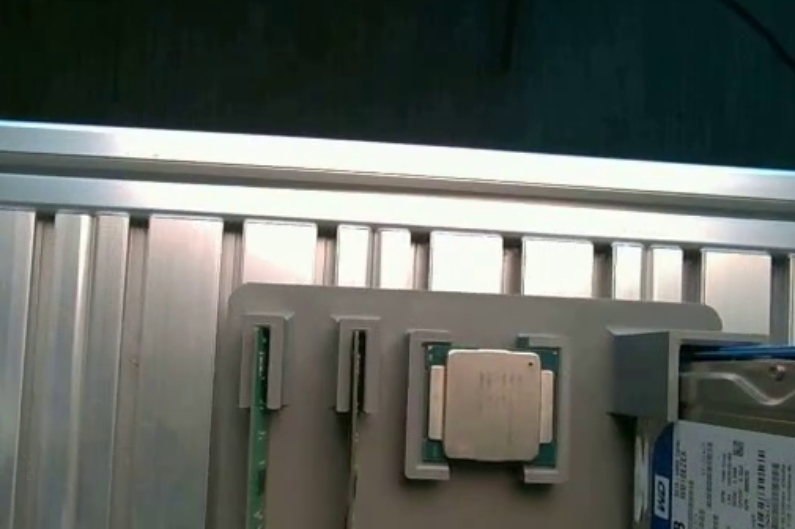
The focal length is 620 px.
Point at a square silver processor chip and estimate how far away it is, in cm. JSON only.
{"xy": [491, 384], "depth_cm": 24.1}
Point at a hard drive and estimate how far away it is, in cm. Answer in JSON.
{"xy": [729, 501], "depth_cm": 19.2}
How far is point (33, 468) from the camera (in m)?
0.257
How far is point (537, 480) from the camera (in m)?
0.242
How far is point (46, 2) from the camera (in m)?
1.136
